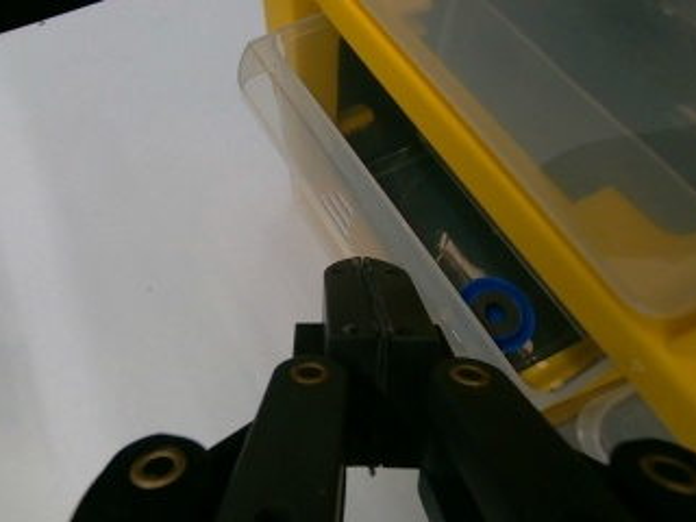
Which one's further back, the surface at (201,373) or the surface at (312,72)?
Answer:
surface at (201,373)
Which one's further back, the surface at (209,268) or the surface at (666,262)?
Answer:
surface at (209,268)
Which one's further back, the surface at (194,359) or the surface at (562,192)?
Answer:
surface at (194,359)
Distance of the surface at (164,377) from the lens, in cm? Leave out the unit.
Answer:
19.8
How far does the surface at (312,72) sit from the surface at (194,359), in cm? Leave out the unit.
Answer:
12.7
How far apart, point to point, are the surface at (164,377) and the surface at (666,262), in cm? Leave out the unit.
Answer:
18.2
